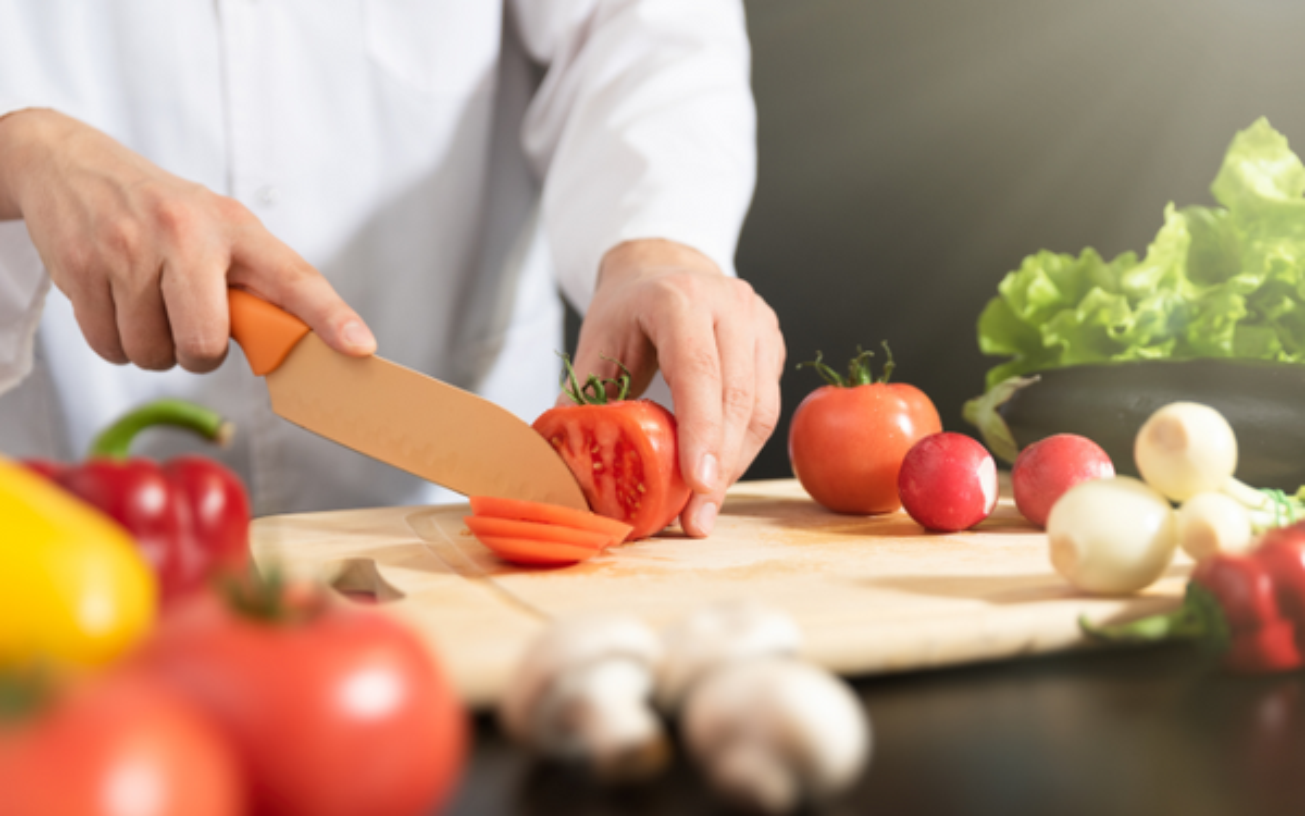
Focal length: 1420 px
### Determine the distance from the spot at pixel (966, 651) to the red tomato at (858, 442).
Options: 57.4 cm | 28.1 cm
28.1 cm

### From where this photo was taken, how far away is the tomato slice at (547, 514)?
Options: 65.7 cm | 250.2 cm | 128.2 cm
65.7 cm

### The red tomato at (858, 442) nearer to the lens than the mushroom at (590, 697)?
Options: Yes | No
No

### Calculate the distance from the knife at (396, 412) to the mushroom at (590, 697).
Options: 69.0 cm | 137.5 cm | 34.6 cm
34.6 cm

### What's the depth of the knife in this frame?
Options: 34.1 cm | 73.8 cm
73.8 cm

